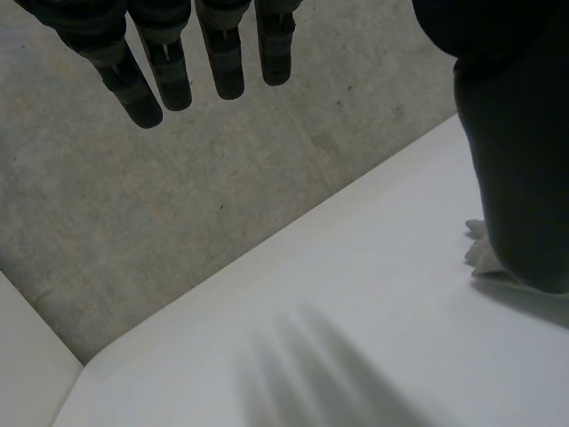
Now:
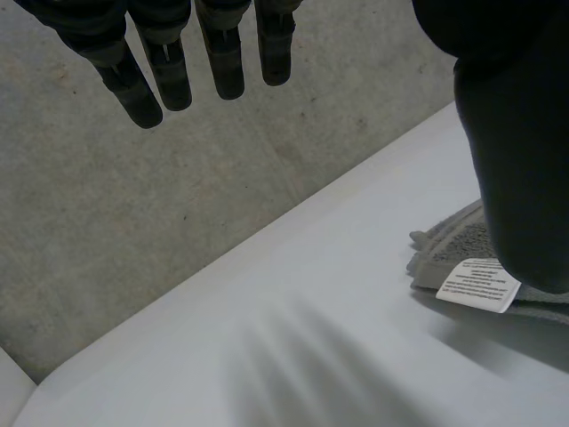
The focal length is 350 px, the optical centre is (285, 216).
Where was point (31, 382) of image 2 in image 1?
[78, 363]
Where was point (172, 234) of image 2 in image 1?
[209, 223]
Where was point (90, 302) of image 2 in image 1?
[131, 289]
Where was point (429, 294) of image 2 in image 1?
[495, 285]
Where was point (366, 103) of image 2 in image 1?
[404, 91]
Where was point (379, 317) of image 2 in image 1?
[439, 307]
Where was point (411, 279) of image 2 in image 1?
[471, 268]
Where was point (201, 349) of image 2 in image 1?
[248, 335]
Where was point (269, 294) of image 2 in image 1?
[314, 282]
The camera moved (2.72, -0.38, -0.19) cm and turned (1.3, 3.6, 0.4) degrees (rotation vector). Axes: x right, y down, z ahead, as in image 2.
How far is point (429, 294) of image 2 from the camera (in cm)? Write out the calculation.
Match in image 1: (495, 285)
Lens distortion: small
With the camera's turn undone = (495, 285) rotated by (-1.3, -3.6, -0.4) degrees = (467, 289)
Shift in x = 467 - 429 = 38 px
Pixels from centre = 467 - 285 = 182 px
Depth = (focal length · move right - pixels from centre · move ahead) / shift = (350 · 2.72 - 182 · (-0.19)) / 38 = (952 - (-34.58)) / 38 = 986.58 / 38 = 26.0 cm
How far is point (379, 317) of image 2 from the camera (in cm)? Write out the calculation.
Match in image 1: (439, 307)
Lens distortion: small
With the camera's turn undone = (439, 307) rotated by (-1.3, -3.6, -0.4) degrees = (415, 312)
Shift in x = 415 - 379 = 36 px
Pixels from centre = 415 - 285 = 130 px
Depth = (focal length · move right - pixels from centre · move ahead) / shift = (350 · 2.72 - 130 · (-0.19)) / 36 = (952 - (-24.7)) / 36 = 976.7 / 36 = 27.1 cm
